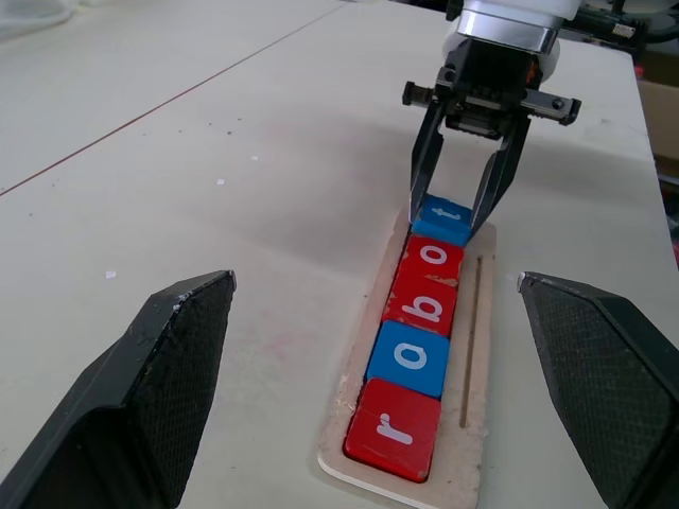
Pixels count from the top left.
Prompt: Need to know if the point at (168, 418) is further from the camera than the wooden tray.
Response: Nope.

